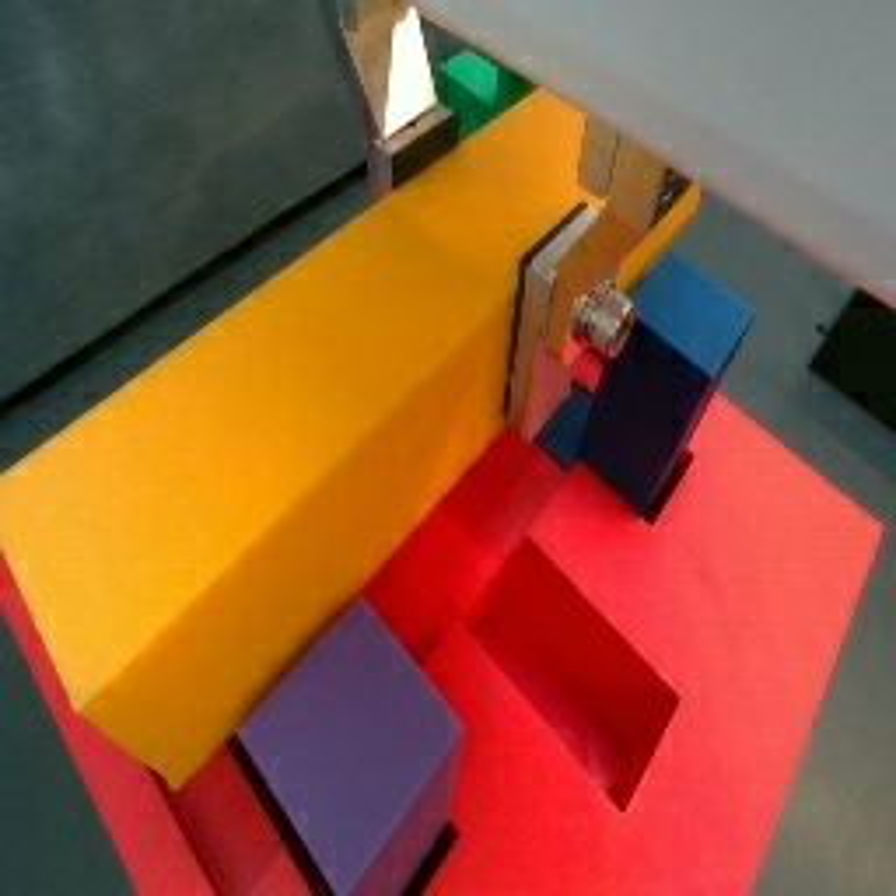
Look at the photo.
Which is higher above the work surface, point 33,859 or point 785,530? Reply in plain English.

The one that's higher is point 785,530.

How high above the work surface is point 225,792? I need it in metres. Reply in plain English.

Measured up from the work surface, point 225,792 is at 0.043 meters.

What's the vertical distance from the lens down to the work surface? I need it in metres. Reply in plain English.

The camera is 0.214 meters above the work surface.

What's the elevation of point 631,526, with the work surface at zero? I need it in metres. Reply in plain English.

Relative to the work surface, the height of point 631,526 is 0.053 meters.

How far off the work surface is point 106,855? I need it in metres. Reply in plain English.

Measured up from the work surface, point 106,855 is at 0.000 meters.

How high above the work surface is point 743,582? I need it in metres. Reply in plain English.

Point 743,582 is 0.053 meters above the work surface.

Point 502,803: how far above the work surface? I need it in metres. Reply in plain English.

Point 502,803 is 0.052 meters above the work surface.

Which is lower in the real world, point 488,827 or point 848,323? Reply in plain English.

Of point 488,827 and point 848,323, point 848,323 is lower.

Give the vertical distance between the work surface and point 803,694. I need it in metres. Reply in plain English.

Relative to the work surface, the height of point 803,694 is 0.053 meters.

